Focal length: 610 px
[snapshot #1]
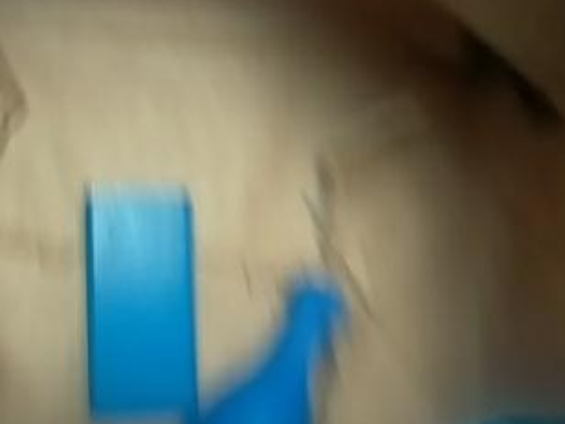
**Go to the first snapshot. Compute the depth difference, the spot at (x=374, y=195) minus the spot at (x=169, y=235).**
Roughly 1.1 inches farther from the camera.

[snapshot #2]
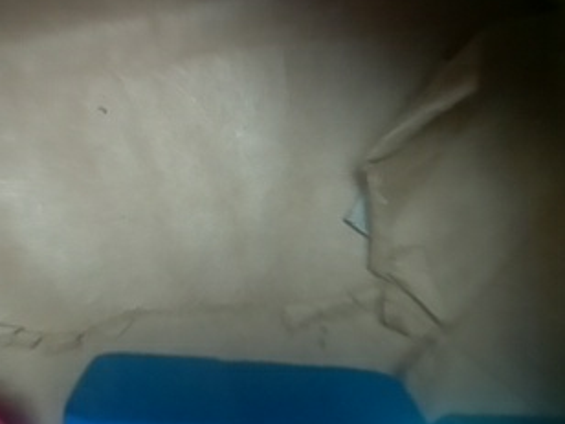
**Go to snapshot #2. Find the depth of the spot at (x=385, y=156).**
5.8 inches.

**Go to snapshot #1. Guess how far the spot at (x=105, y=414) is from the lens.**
6.1 inches from the camera.

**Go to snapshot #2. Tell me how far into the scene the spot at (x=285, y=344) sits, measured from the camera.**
About 5.7 inches from the camera.

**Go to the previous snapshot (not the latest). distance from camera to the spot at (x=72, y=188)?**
Depth: 6.6 inches.

